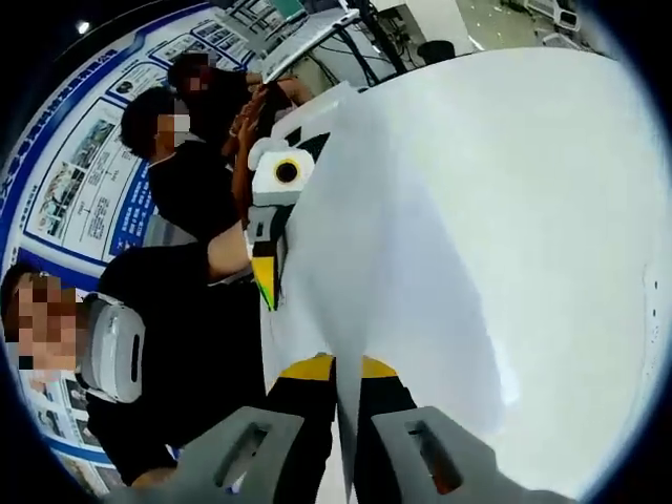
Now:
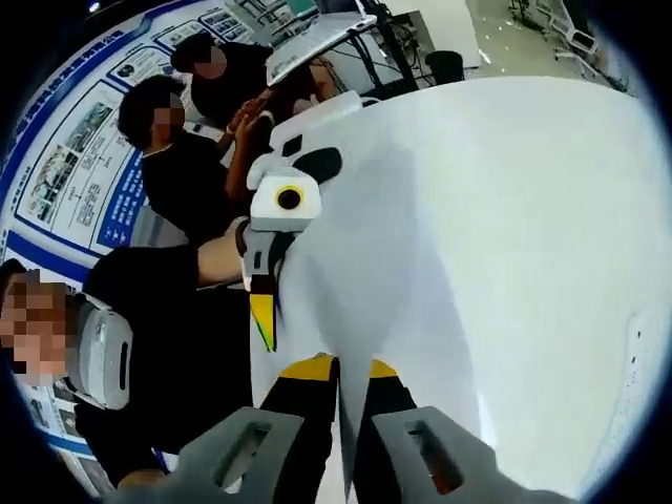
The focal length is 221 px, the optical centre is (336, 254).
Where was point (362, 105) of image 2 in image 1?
[356, 93]
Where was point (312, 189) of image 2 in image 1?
[307, 162]
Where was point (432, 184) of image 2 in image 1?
[425, 154]
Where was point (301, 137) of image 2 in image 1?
[300, 128]
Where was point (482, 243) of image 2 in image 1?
[479, 202]
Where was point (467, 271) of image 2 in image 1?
[467, 231]
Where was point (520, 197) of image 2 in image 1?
[512, 158]
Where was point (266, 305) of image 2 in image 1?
[267, 268]
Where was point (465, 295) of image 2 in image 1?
[468, 255]
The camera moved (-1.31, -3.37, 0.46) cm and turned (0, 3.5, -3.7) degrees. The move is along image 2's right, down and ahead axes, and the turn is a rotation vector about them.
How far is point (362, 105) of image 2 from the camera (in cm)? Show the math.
Match in image 1: (356, 93)
Lens distortion: too large to triangulate
Depth by eye ≈ 37.4 cm
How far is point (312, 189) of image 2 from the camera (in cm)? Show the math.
Match in image 1: (307, 162)
Lens distortion: too large to triangulate
Depth by eye ≈ 20.3 cm
